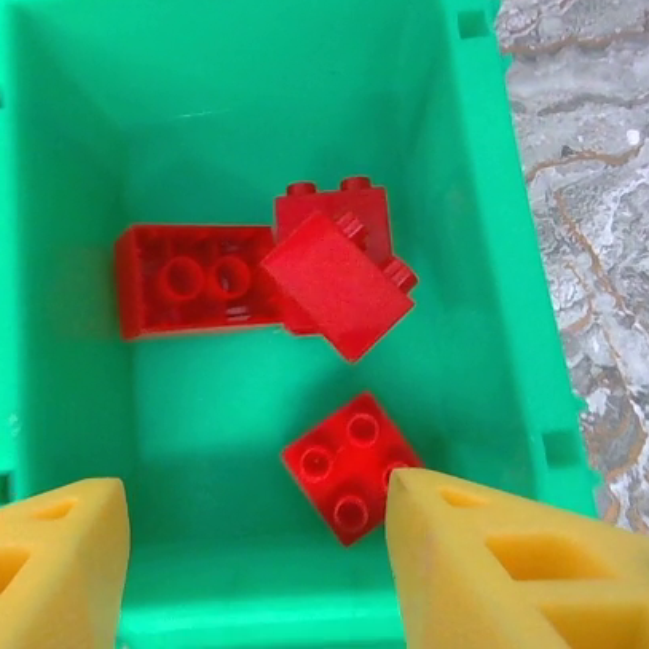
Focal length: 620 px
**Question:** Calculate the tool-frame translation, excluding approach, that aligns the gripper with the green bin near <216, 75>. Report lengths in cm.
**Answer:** Left: 1.1 centimeters, up: 4.4 centimeters.

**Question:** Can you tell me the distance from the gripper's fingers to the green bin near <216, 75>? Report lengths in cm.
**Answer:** 13.1 centimeters.

